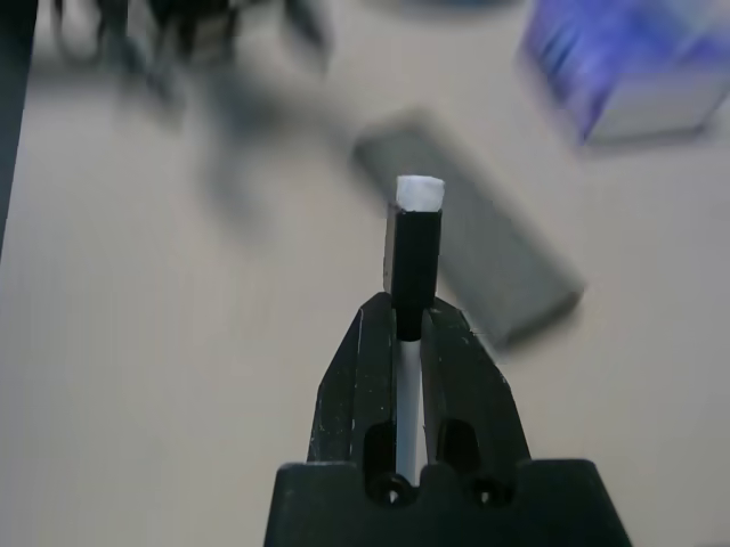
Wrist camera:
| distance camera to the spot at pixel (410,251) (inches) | 4.5 |
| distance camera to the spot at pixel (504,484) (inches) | 2.6 |
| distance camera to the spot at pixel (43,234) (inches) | 10.1 |
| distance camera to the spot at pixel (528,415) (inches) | 8.6 |
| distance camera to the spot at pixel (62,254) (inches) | 9.9 |
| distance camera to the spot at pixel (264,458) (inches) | 8.0 |
